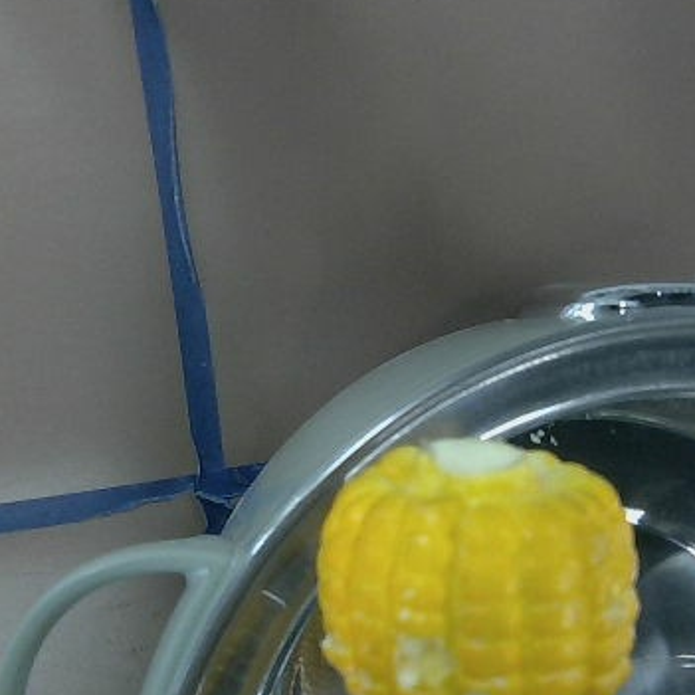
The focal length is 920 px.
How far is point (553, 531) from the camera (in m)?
0.125
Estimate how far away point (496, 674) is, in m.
0.121
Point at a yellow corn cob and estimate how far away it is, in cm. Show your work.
Location: (478, 561)
Edge pixels: (327, 656), (628, 656)
Apparent size = 628 - 327 = 301 px
Real size ≈ 4.3 cm
Distance from the camera = focal length * real size / apparent size = 920 * 4.3 / 301 = 13.1 cm
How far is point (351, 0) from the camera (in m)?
0.318
